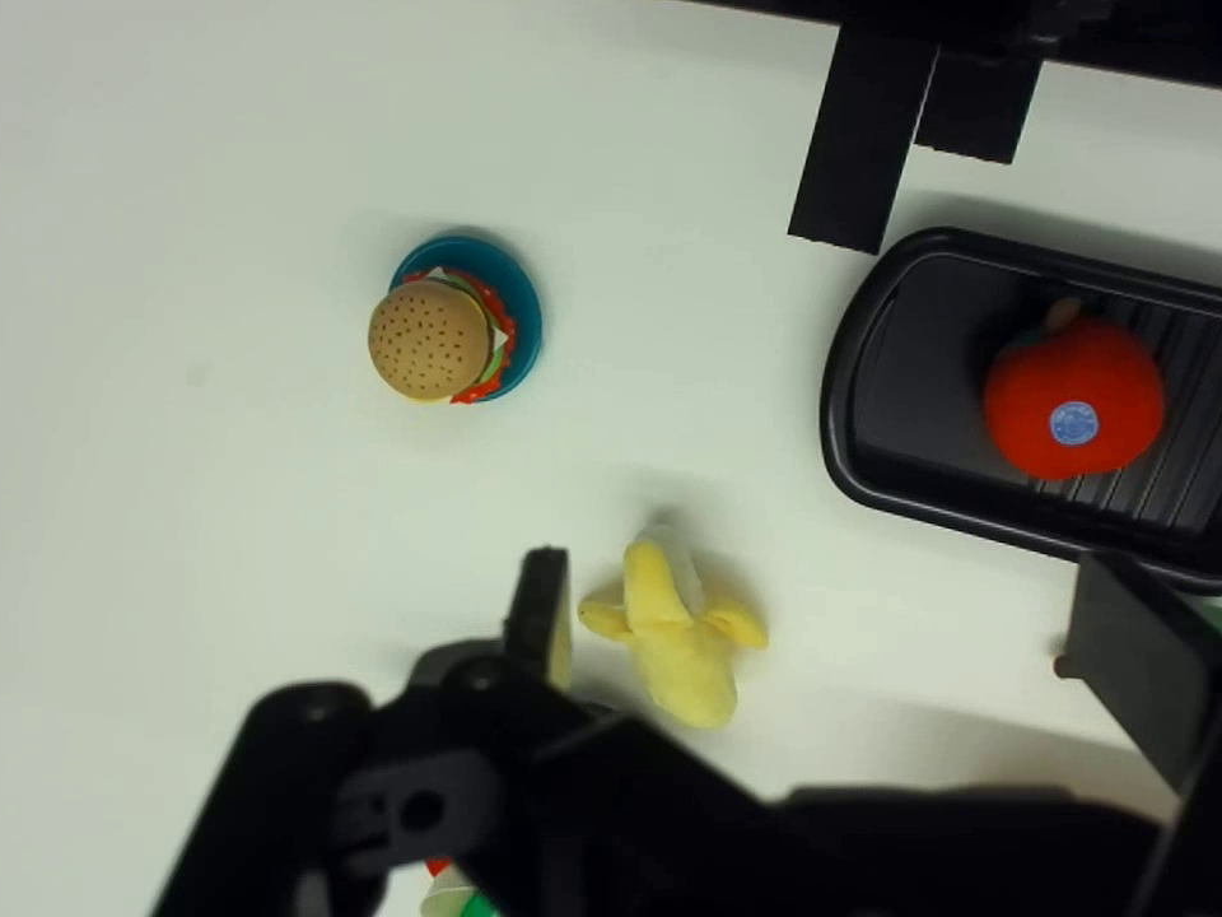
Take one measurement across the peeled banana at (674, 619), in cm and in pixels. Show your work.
Actual span: about 10.5 cm
Edges: (623, 561), (736, 690)
Apparent span = sqrt((736 - 623)^2 + (690 - 561)^2) = 171 px
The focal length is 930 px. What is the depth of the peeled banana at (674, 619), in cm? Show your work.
Distance = focal length * actual span / apparent span = 930 * 10.5 / 171 = 57.1 cm
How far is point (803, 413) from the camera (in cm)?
54.0
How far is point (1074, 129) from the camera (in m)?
0.466
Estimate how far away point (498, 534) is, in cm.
61.0
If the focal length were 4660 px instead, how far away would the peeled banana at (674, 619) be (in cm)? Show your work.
Distance = focal length * actual span / apparent span = 4660 * 10.5 / 171 = 286.1 cm
